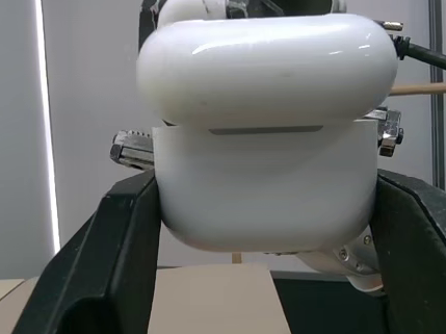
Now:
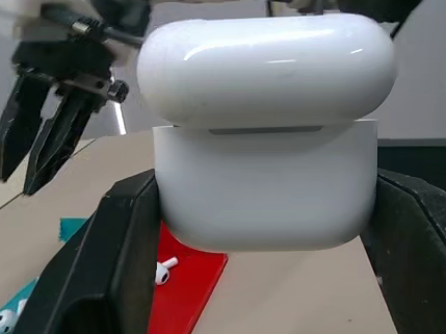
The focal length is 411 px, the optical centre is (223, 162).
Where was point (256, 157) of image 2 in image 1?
moved
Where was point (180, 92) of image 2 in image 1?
moved
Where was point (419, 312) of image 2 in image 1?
on the gripper
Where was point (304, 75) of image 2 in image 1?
moved
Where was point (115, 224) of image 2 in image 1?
on the gripper
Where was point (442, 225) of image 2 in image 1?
on the gripper
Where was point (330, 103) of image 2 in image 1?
on the gripper
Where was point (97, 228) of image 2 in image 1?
on the gripper
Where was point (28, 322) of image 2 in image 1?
on the gripper
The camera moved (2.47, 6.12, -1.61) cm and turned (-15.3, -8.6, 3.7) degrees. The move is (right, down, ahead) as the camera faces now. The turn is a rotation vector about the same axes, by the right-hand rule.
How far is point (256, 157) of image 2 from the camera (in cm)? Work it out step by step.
Same point in image 1: it moved, so can't triangulate
Depth by eye ≈ 8.5 cm
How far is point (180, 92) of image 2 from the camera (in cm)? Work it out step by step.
Same point in image 1: it moved, so can't triangulate
Depth by eye ≈ 7.3 cm
